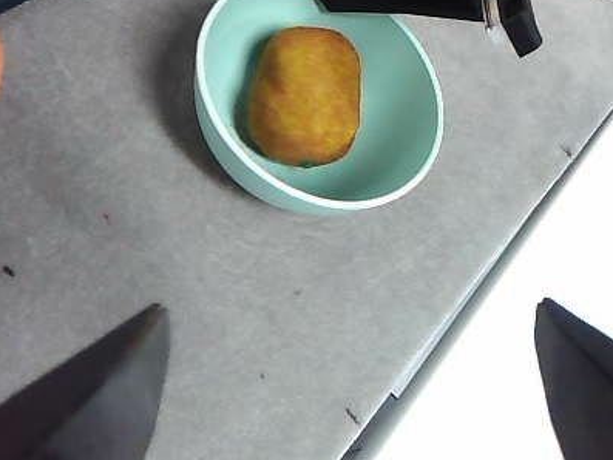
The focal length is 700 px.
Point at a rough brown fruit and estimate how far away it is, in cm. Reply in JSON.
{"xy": [303, 113], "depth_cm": 31.9}
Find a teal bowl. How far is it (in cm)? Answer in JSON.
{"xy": [396, 147], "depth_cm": 34.7}
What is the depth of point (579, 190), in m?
0.433
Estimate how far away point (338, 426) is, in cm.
31.4
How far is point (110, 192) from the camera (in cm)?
31.1
